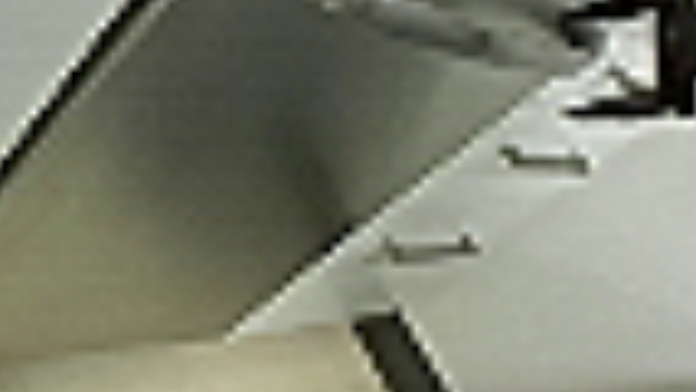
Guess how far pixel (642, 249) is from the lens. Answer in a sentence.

It's roughly 150 cm from the lens.

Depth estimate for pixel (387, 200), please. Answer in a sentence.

I'd estimate 118 cm.

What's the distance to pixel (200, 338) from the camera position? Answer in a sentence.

Pixel (200, 338) sits about 134 cm away.

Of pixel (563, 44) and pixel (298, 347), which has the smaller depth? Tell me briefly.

Pixel (563, 44).

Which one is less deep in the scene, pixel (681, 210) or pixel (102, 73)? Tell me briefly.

Pixel (102, 73).

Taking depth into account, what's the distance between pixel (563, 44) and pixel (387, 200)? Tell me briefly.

Roughly 34 cm in a straight line.

